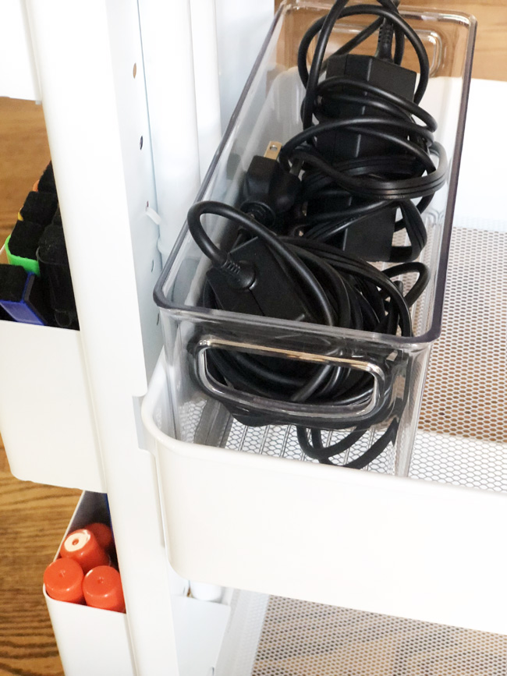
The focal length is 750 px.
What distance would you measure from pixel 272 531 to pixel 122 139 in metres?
0.23

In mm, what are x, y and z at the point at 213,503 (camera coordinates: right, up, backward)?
(-23, -93, -425)

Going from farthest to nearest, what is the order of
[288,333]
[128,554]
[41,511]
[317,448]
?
[41,511] → [128,554] → [317,448] → [288,333]

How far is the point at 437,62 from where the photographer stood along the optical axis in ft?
1.92

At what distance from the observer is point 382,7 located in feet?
1.65

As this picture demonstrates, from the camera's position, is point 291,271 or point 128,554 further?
point 128,554

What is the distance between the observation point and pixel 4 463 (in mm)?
1081

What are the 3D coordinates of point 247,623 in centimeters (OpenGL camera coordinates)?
(-1, -32, -85)

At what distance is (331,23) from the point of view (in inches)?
18.7

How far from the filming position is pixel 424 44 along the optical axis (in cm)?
58

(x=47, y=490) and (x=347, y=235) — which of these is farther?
(x=47, y=490)

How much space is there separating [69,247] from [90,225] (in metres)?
0.02

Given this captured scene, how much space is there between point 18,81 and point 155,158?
0.10 metres

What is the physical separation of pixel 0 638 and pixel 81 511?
0.28 meters

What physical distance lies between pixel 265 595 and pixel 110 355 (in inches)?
22.4

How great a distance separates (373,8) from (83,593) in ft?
1.73

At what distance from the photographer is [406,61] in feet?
2.02

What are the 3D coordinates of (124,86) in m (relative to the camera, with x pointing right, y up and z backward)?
(-0.06, 0.11, -0.33)

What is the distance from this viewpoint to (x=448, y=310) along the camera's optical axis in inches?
23.7

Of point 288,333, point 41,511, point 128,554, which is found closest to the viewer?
point 288,333

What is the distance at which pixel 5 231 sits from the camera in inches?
46.7

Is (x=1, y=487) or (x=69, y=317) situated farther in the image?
(x=1, y=487)

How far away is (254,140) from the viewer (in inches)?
21.1
